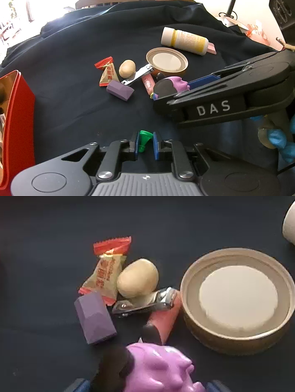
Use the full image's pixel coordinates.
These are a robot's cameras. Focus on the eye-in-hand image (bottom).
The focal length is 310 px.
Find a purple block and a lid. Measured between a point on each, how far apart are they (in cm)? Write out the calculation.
Purple block: at (96, 319), depth ~ 21.2 cm
Lid: at (239, 301), depth ~ 19.3 cm
Difference in the image plane ~ 9.5 cm
Depth difference = 21.2 - 19.3 = 1.9 cm
Straight-line distance = sqrt(difference in the image plane**2 + depth difference**2) = sqrt(9.5**2 + 1.9**2) = 9.7 cm
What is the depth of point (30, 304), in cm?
25.2
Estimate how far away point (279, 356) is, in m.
0.183
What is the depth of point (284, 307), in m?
0.181
